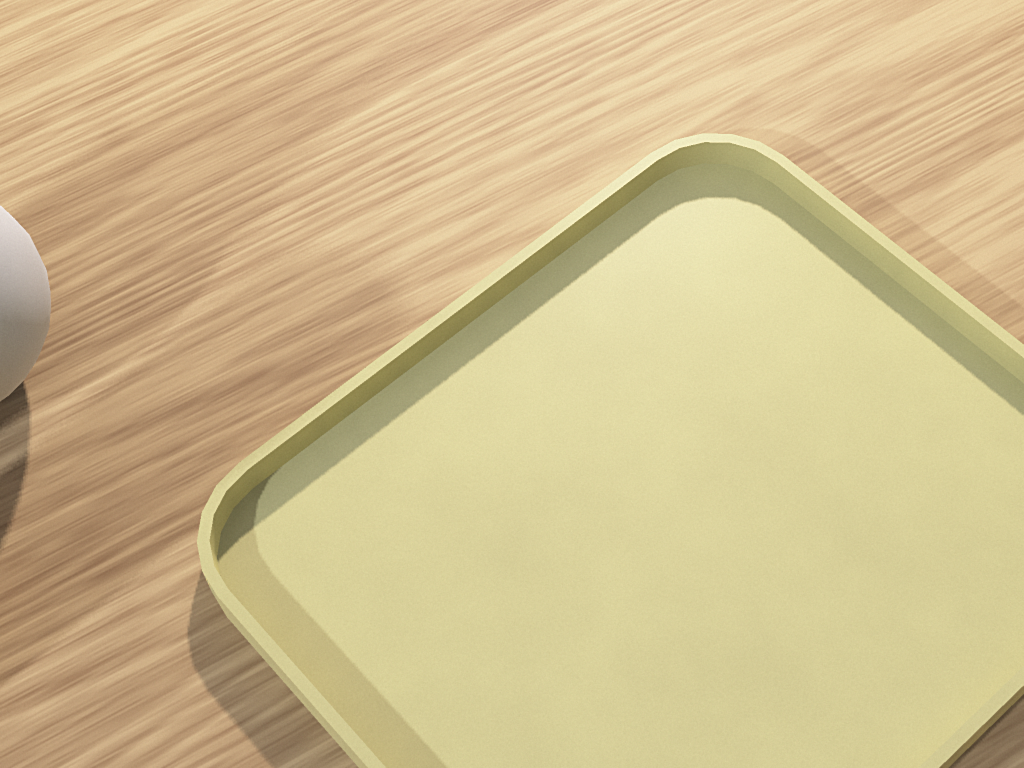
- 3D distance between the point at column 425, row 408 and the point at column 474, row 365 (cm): 2.0
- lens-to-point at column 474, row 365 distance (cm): 51.8
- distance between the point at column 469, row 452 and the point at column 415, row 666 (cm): 6.7
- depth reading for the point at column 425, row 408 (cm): 51.1
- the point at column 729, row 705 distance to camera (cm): 46.0
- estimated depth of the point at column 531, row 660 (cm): 46.9
